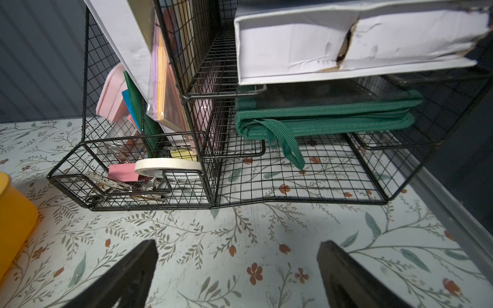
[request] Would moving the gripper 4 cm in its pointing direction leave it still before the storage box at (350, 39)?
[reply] Yes.
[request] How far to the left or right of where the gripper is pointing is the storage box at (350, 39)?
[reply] 0.078 m to the right.
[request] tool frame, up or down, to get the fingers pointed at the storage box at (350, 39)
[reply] Up.
